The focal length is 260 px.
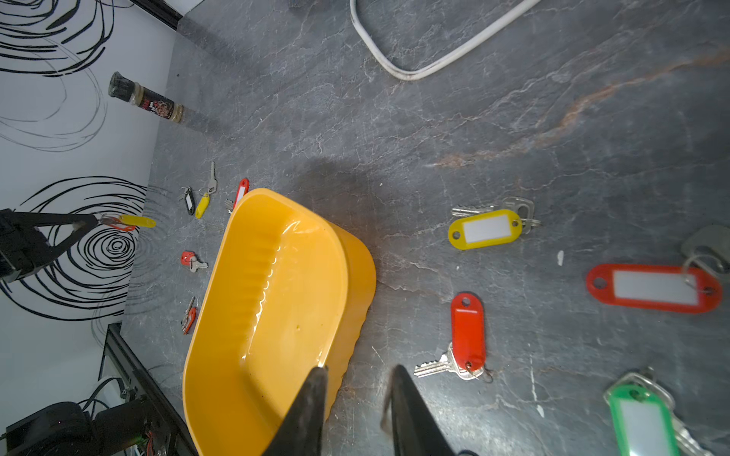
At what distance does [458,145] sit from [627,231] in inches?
4.50

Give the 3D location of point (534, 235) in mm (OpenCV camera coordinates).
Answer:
(118, 5, 171)

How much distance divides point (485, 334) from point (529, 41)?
0.200m

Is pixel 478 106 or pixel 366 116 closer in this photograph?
pixel 478 106

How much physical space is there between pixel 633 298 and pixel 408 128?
18.5cm

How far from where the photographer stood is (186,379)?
0.903ft

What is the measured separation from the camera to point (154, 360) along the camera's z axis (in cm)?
47.0

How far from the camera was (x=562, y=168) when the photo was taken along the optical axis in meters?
0.166

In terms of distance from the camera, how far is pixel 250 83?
0.393m

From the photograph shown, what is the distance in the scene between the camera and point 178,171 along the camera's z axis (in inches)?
19.78

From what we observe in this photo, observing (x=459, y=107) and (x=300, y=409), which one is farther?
(x=459, y=107)

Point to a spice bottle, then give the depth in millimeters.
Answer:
(152, 101), 484 millimeters

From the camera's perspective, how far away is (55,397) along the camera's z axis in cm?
56.7

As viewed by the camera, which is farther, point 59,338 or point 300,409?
point 59,338

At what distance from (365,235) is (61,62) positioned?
29.10 inches

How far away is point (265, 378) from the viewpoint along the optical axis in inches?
11.71

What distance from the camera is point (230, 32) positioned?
44.9 centimetres

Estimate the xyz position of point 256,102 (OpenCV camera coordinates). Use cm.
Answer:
(-14.9, -17.0, 37.7)
